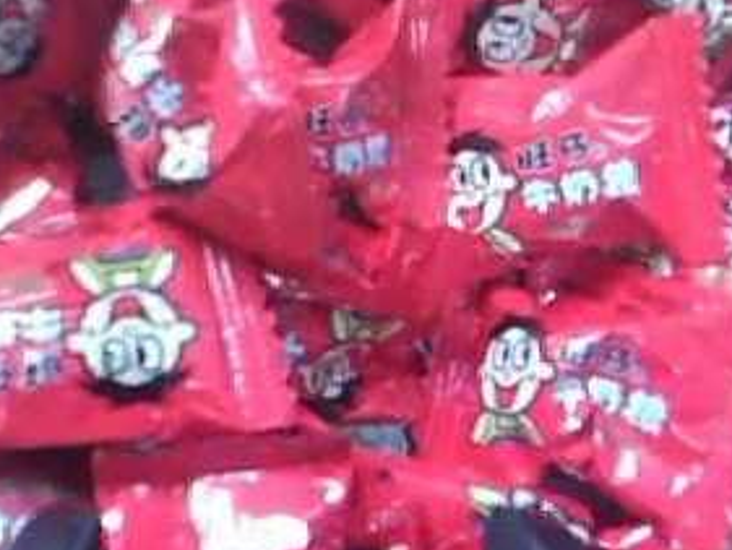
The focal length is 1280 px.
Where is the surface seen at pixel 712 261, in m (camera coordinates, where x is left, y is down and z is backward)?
(-0.042, -0.002, -0.158)

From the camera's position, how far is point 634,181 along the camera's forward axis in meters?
0.156

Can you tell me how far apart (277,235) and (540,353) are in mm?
38

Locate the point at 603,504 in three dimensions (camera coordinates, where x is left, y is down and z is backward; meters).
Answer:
(-0.028, 0.027, -0.152)

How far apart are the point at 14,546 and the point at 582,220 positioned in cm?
8.1

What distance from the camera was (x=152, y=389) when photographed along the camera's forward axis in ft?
0.434

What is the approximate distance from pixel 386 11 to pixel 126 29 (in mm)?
34

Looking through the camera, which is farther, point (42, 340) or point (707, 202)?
point (707, 202)

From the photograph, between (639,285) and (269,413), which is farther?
(639,285)

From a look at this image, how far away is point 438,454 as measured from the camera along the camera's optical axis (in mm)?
161

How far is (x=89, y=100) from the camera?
15.1 centimetres

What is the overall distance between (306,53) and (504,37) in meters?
0.025

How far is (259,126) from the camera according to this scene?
12.9 centimetres

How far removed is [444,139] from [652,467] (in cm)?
4.7

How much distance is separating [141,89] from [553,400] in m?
0.059

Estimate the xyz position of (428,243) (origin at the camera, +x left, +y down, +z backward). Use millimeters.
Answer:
(-8, -4, -156)

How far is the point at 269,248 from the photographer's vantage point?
0.136 metres

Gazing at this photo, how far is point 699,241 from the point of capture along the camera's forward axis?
0.518 ft

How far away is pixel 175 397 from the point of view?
13.2 cm

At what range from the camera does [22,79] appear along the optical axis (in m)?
0.140
